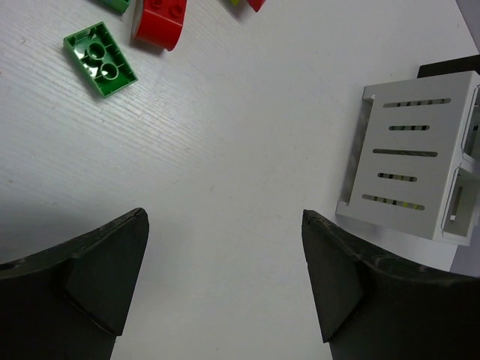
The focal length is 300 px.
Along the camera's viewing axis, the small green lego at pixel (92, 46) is 0.221 metres out.
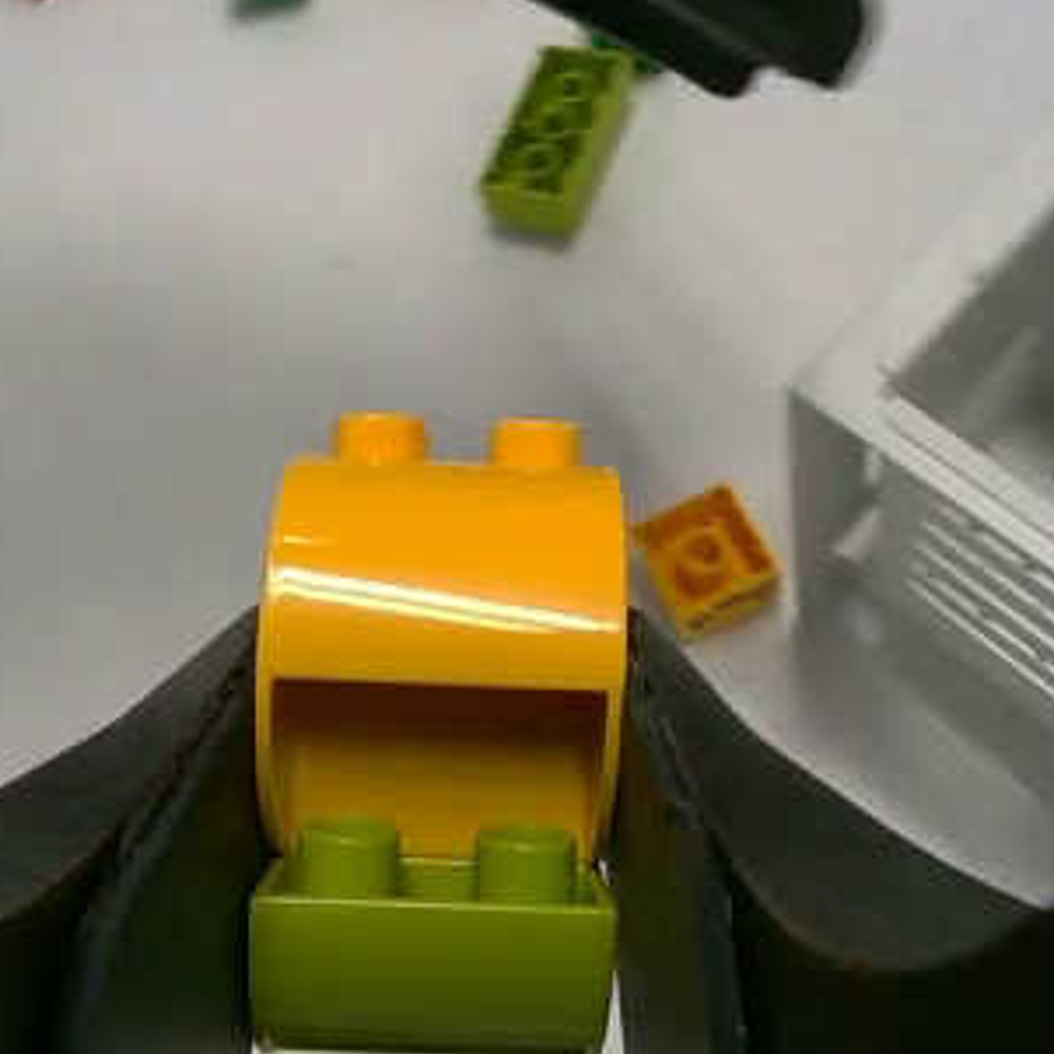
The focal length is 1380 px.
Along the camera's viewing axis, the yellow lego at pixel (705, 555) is 0.390 metres out.
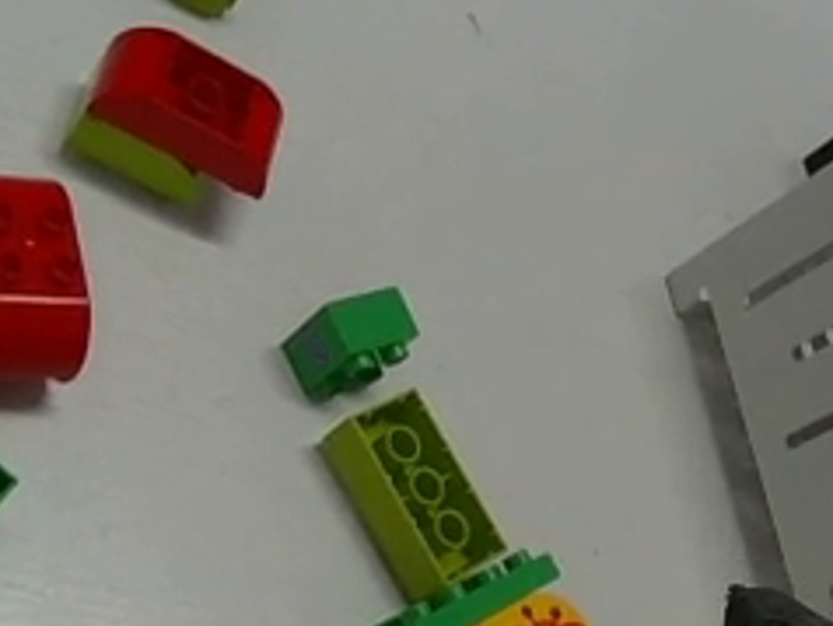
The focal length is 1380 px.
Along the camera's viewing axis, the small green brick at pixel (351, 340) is 0.447 metres out.
